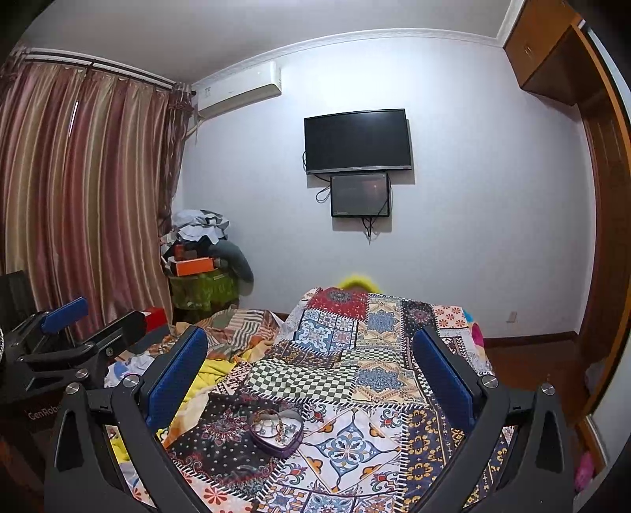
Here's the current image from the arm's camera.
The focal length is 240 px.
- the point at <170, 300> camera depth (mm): 1766
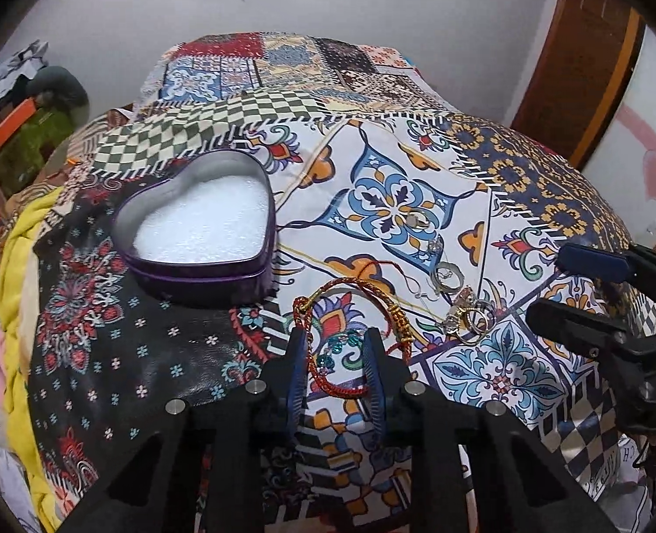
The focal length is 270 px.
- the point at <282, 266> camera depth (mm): 153
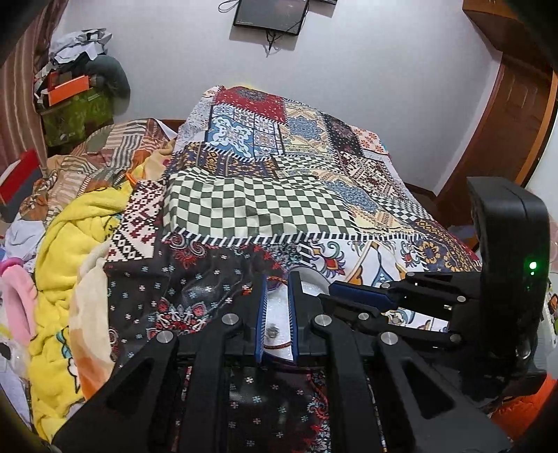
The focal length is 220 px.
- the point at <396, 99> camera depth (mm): 1268
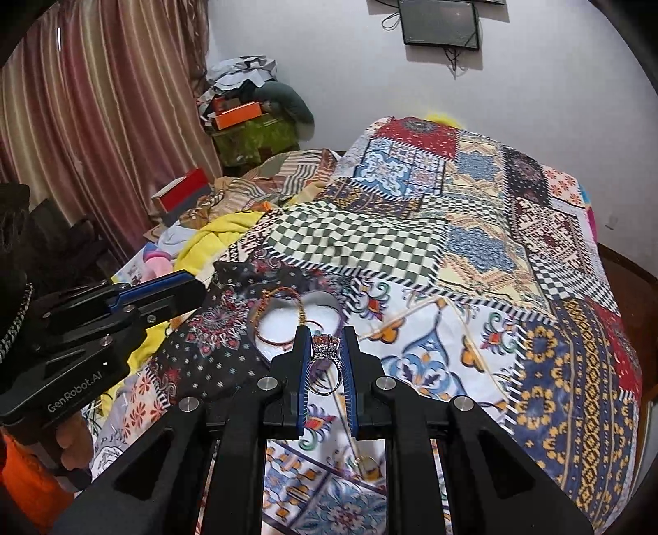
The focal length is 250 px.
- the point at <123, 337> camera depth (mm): 82
